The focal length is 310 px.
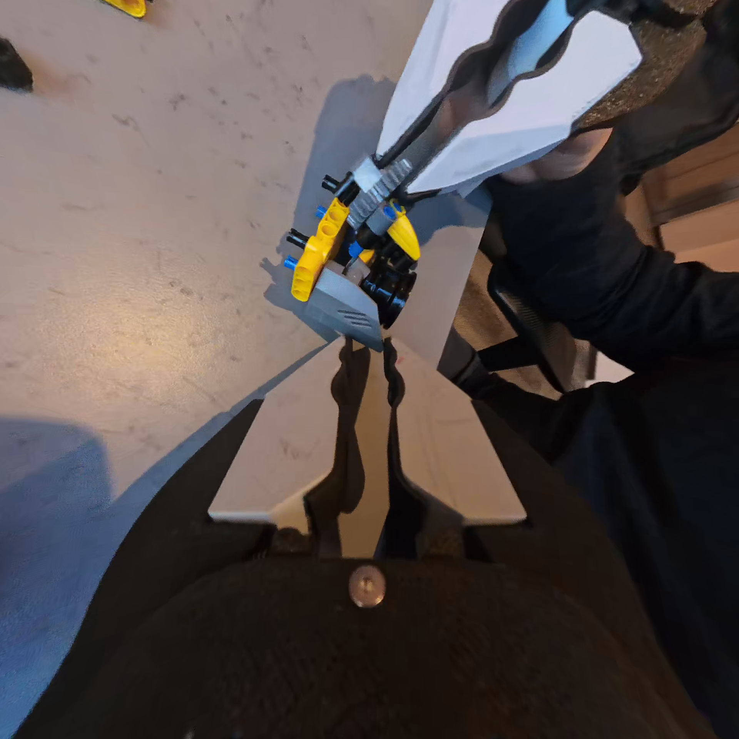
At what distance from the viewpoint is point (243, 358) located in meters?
0.12

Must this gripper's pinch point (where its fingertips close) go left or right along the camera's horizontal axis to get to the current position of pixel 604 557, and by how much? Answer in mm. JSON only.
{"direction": "right", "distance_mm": 44}

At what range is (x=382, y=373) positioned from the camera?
0.559 ft

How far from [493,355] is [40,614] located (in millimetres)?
531

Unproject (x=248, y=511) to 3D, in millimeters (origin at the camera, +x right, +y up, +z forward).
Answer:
(-25, -30, 64)

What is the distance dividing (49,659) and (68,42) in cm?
18.1

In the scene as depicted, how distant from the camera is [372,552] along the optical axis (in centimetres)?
15.6

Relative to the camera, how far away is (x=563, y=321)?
39.6 centimetres

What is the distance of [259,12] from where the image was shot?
13.9 cm

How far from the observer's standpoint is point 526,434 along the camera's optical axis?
0.27 meters

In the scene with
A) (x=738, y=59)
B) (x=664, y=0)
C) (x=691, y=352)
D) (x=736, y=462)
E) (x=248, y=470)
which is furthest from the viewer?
(x=738, y=59)

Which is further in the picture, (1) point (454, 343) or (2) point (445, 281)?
(1) point (454, 343)

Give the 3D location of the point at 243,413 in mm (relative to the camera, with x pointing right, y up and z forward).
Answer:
(-36, -13, 89)

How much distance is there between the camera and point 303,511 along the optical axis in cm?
6.7

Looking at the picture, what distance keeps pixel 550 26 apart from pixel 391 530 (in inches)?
9.47

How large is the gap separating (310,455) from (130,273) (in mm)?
87

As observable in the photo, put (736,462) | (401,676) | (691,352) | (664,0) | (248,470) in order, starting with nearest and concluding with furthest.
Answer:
(401,676), (248,470), (664,0), (736,462), (691,352)

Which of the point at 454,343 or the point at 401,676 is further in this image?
the point at 454,343

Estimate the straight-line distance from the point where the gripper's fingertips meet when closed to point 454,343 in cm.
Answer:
24.4

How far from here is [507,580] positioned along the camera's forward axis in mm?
51

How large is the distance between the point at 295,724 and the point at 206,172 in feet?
0.51

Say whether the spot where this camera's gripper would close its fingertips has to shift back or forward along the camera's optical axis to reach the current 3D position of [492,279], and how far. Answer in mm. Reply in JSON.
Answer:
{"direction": "forward", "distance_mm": 216}

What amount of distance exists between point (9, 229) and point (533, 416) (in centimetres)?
32.8

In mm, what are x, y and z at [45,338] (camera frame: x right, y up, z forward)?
(-92, 9, 88)

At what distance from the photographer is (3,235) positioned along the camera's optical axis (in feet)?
0.28

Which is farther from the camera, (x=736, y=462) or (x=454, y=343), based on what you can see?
(x=454, y=343)

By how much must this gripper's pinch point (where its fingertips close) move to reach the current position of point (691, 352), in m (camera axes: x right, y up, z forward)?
(0.330, 0.002, 0.165)
